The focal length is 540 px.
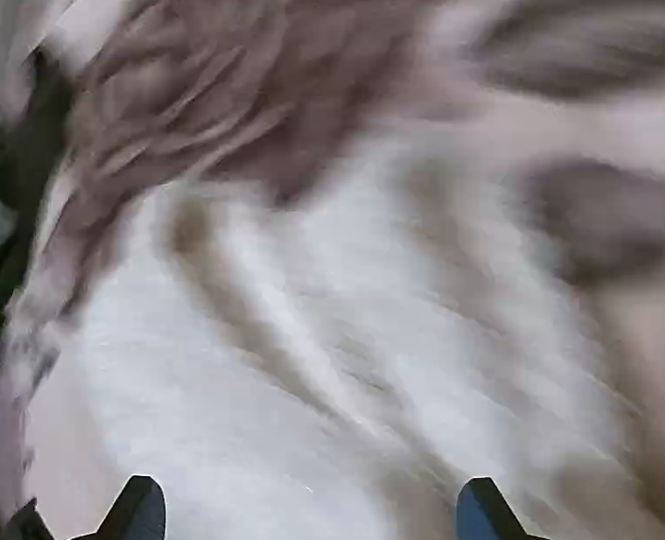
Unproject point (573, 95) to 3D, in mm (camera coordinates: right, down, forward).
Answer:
(102, -77, 207)

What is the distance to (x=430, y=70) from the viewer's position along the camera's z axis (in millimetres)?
258

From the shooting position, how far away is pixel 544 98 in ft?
0.709

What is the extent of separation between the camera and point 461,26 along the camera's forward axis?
0.249m

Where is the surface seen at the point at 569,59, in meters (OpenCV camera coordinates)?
(0.104, -0.096, 0.209)

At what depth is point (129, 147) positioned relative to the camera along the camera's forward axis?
0.456 m

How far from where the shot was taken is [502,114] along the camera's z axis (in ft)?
0.754

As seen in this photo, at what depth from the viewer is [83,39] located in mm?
602

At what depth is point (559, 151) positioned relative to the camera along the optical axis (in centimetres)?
20.9

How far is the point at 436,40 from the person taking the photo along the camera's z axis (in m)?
0.258

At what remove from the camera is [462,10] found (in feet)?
0.817
